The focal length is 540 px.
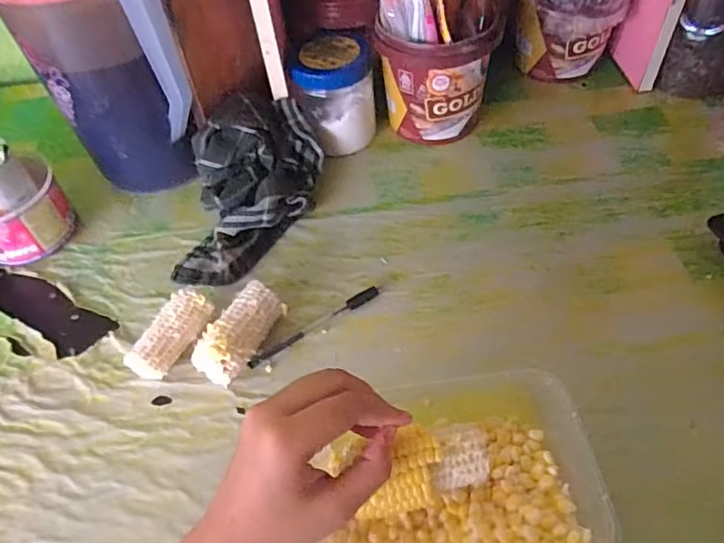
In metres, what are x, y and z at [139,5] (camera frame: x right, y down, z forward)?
(-0.178, -0.212, 0.434)

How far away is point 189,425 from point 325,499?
201mm

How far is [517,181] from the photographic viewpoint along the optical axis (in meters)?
0.577

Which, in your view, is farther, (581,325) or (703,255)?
(703,255)

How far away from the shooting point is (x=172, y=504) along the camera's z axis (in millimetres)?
393

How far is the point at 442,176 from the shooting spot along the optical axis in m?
0.592

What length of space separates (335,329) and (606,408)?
0.225 meters

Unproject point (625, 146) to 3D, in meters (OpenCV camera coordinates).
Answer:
(0.295, -0.140, 0.603)

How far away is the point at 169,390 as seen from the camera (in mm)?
452

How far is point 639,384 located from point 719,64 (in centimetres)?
41.2

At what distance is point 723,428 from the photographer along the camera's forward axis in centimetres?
39.3

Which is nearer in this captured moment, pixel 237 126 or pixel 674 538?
pixel 674 538

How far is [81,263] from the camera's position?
558 mm

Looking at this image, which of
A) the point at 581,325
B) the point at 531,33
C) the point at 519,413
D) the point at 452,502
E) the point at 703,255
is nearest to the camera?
the point at 452,502

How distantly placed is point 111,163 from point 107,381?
0.828ft

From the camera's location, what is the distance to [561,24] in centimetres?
61.5

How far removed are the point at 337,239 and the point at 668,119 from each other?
1.342 ft

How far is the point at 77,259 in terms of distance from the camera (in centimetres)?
56.3

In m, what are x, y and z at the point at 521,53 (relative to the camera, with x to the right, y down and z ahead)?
(0.202, -0.276, 0.685)

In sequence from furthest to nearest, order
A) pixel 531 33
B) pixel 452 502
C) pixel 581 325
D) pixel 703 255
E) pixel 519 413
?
1. pixel 531 33
2. pixel 703 255
3. pixel 581 325
4. pixel 519 413
5. pixel 452 502

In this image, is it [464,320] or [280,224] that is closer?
[464,320]

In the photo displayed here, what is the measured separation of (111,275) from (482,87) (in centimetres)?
43.4

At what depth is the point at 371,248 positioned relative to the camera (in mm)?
529
